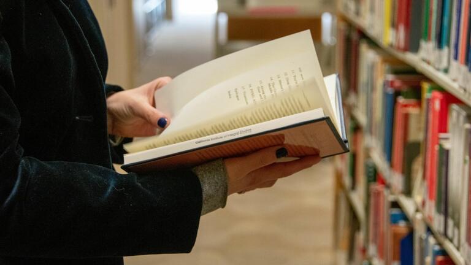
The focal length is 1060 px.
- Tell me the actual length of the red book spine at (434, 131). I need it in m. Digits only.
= 0.2
